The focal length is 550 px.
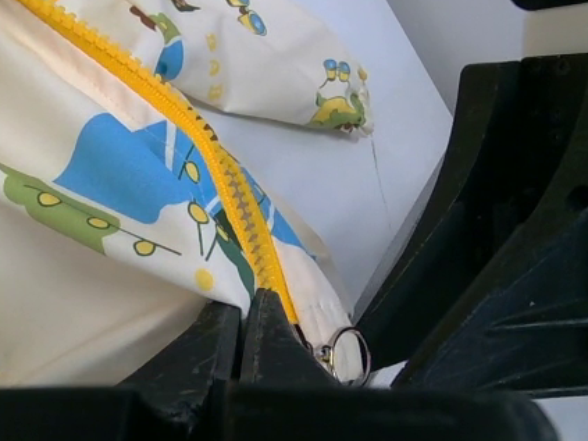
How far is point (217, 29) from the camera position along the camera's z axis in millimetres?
379

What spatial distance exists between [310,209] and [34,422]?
38.6 centimetres

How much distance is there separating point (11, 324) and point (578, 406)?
37.30 inches

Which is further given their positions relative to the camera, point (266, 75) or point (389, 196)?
point (389, 196)

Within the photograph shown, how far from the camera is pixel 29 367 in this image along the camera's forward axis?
0.145m

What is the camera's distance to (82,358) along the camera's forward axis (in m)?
0.137

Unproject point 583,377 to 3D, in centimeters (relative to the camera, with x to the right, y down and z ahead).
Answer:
(9.0, 4.9, 17.0)

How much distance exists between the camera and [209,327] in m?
0.108

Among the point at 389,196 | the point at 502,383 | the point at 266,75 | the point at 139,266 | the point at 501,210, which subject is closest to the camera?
the point at 139,266

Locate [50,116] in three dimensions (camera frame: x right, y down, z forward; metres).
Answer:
(-0.064, -0.027, 0.141)

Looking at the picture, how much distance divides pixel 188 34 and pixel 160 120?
0.761ft

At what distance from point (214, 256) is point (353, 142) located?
0.387 metres

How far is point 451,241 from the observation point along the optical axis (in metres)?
0.194

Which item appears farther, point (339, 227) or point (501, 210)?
point (339, 227)

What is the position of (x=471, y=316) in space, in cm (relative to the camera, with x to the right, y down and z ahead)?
(5.1, 2.7, 15.7)

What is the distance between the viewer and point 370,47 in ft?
1.987

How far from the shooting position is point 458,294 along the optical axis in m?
0.200

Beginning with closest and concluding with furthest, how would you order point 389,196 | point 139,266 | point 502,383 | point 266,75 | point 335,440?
point 335,440, point 139,266, point 502,383, point 266,75, point 389,196

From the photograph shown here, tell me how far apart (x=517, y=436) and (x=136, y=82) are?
5.45 inches

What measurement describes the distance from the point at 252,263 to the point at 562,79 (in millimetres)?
123

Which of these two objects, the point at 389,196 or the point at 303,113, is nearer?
the point at 303,113

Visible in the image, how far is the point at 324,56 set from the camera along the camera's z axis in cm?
46.3

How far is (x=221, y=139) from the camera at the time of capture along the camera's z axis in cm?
36.8
